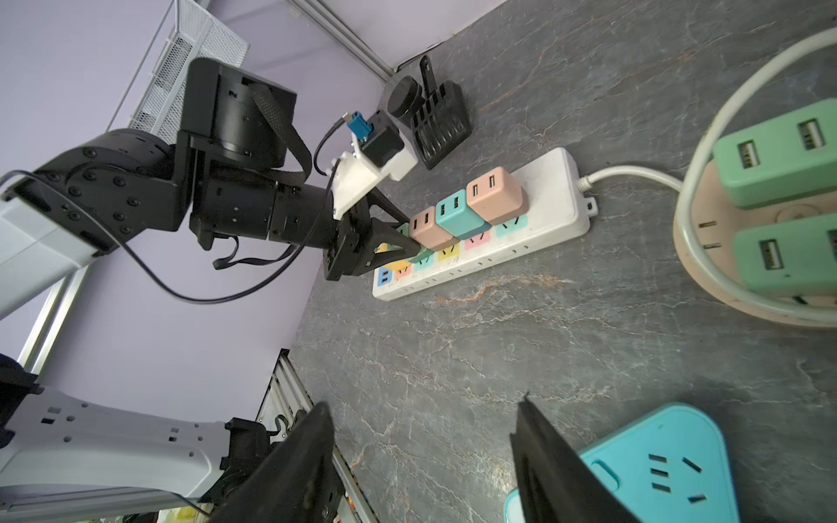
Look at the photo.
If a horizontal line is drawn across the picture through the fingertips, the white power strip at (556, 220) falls above it.
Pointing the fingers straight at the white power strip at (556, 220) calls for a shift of 12 centimetres to the right and 0 centimetres up.
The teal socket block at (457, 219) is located 21 centimetres from the end effector's fingertips.
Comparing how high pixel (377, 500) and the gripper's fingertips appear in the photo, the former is lower.
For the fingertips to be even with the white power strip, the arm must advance 18 centimetres.
